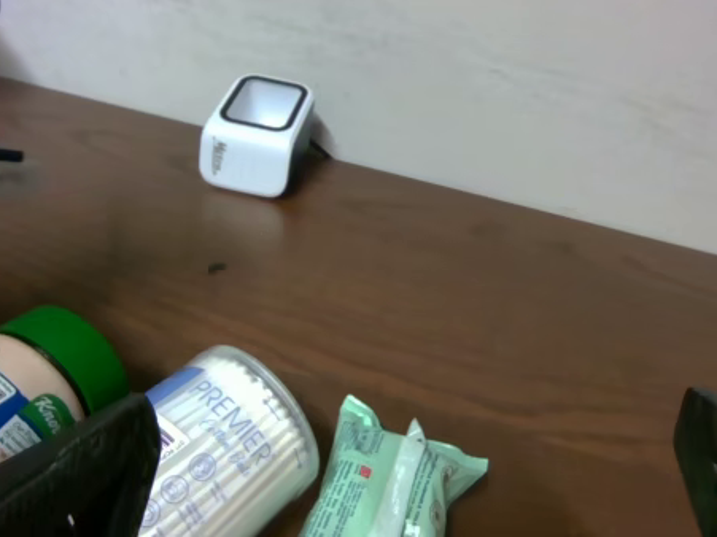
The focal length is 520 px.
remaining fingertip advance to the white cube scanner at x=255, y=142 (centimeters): 40.6
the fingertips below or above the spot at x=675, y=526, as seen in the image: above
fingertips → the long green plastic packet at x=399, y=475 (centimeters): 16.0
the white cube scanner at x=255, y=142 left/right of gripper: left
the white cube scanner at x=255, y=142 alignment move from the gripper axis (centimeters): 14.5 to the left, 3.8 down
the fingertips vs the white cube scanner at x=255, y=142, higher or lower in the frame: lower
